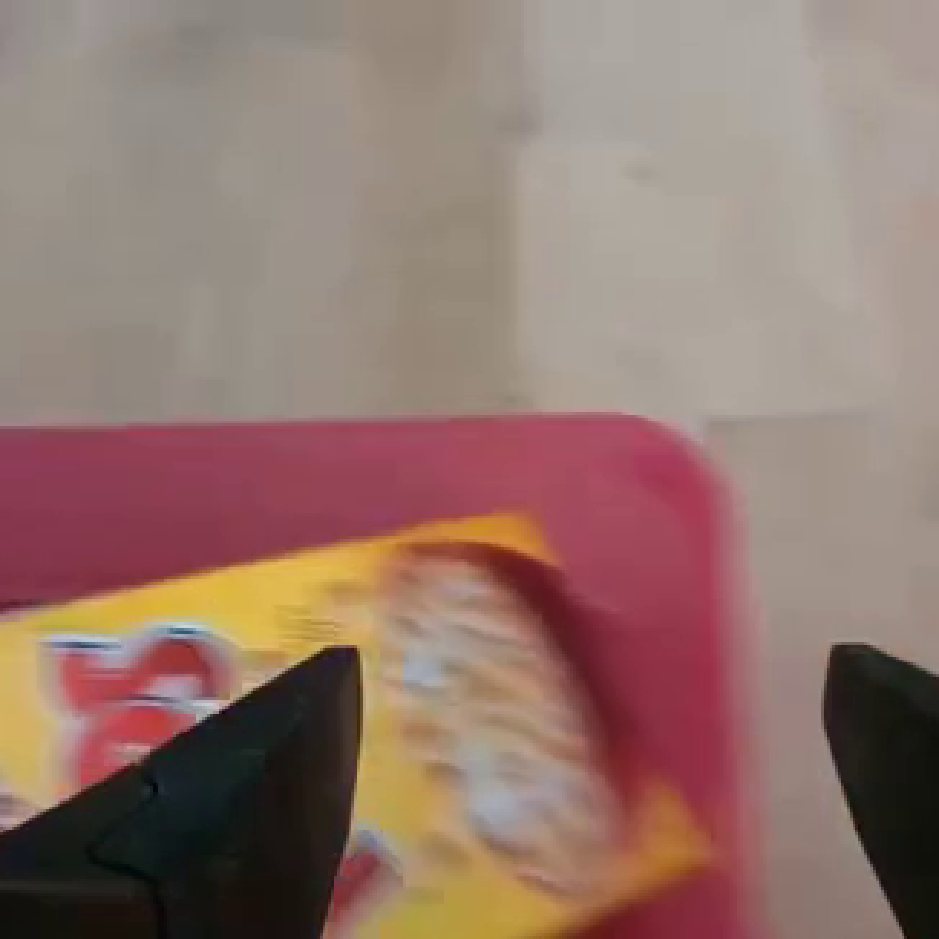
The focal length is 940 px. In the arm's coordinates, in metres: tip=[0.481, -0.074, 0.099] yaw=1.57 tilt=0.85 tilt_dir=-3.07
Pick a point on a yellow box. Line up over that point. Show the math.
Yellow box: at (517, 825)
Where the gripper would land: (589, 770)
Error right in the image: about -0.011 m
Error up in the image: about -0.009 m
Image right, in the arm's axes = (cos(yaw), sin(yaw)) = (cos(1.57), sin(1.57)) = (0.001, 1.000)
Image up, in the arm's axes = (-sin(yaw), cos(yaw)) = (-1.000, 0.001)
Move = error right * image right + error up * image up = -0.011 * (0.001, 1.000) + (-0.009) * (-1.000, 0.001) = (0.009, -0.011) m
Target = tip + move = (0.481, -0.074) + (0.009, -0.011) = (0.490, -0.085) m
Length of the move = sqrt(0.009^2 + (-0.011)^2) = 0.014 m
Already lined up (within 0.02 m)? 0.014 < 0.02, so yes
